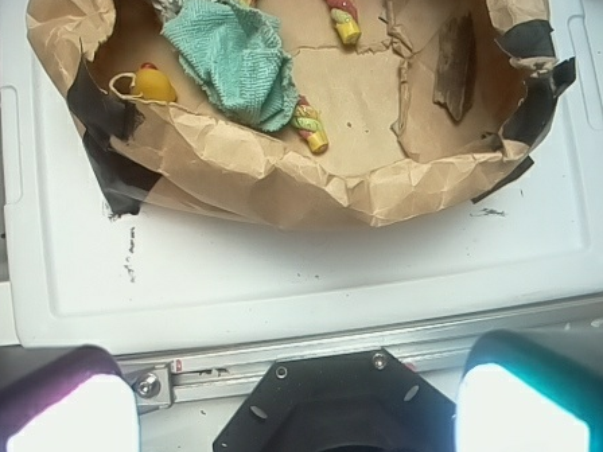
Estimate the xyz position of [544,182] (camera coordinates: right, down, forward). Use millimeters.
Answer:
(160, -29, 292)

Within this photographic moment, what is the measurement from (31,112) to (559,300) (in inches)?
14.60

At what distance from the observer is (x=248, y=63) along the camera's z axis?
24.3cm

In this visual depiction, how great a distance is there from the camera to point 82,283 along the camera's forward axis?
0.912 ft

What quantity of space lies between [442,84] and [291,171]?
15.7 cm

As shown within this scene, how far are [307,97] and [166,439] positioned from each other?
237 millimetres

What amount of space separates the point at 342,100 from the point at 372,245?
0.097m

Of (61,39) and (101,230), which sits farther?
(101,230)

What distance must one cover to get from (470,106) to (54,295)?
0.295m

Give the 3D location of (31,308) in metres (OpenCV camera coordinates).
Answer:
(-0.174, 0.054, 0.276)

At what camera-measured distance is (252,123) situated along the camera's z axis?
26.6 centimetres

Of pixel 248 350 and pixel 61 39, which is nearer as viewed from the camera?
pixel 61 39

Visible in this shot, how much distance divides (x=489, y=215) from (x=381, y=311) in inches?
3.67

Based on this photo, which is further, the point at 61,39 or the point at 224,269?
the point at 224,269

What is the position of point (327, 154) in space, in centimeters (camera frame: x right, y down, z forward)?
(1.7, -4.7, 29.0)

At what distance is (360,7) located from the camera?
296mm

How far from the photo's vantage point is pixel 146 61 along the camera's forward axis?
27.0 centimetres

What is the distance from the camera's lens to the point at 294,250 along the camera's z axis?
11.15 inches

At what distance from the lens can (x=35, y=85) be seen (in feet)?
0.933

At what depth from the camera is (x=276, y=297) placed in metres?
0.281

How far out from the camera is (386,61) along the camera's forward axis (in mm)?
294
